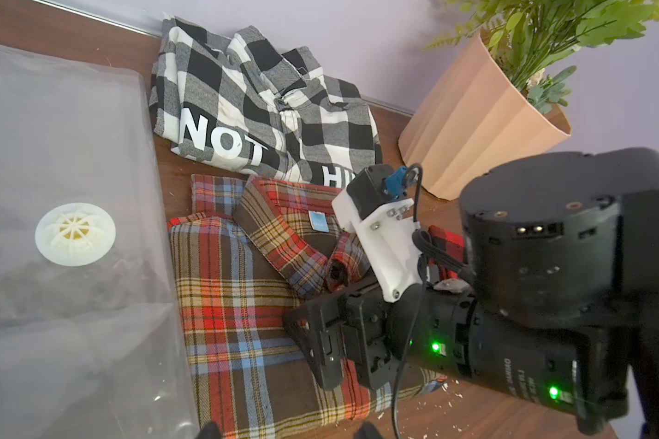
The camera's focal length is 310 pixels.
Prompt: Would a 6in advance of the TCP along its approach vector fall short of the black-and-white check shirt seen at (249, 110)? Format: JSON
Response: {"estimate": true}

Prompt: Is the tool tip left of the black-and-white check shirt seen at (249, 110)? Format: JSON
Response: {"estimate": false}

